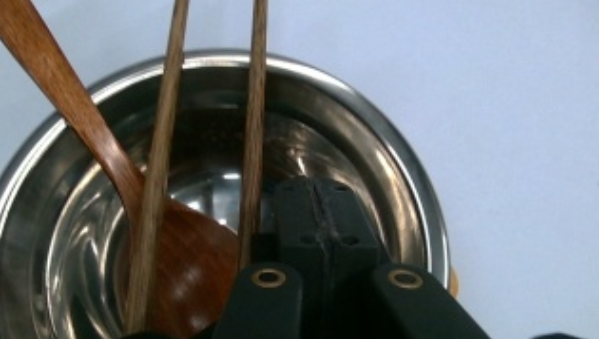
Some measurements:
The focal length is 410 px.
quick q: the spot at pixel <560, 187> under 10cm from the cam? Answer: no
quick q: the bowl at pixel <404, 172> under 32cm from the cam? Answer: yes
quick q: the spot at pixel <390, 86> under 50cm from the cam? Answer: yes
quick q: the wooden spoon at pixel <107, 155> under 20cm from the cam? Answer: yes
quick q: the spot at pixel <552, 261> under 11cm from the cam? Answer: no
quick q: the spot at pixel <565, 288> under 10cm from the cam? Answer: no
